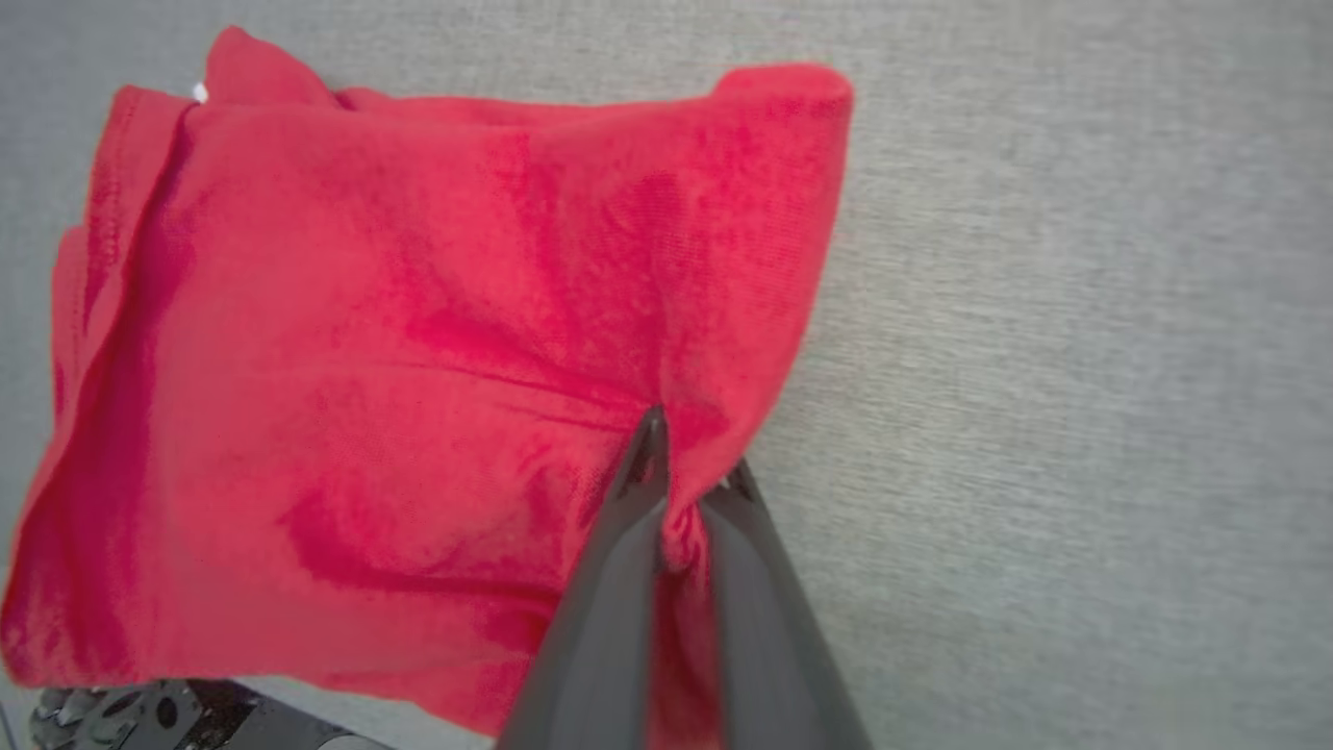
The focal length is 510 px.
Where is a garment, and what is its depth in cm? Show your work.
Location: (417, 345)
Endpoints: (388, 698), (454, 98)
Size in pixels = √((454 - 388)² + (698 - 98)²) = 604 px
Actual size ≈ 16.8 cm
Distance = focal length · actual size / size in pixels = 510 · 16.8 / 604 = 14.2 cm
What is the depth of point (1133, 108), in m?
0.117
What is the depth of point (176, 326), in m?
0.151
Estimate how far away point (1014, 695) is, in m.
0.114
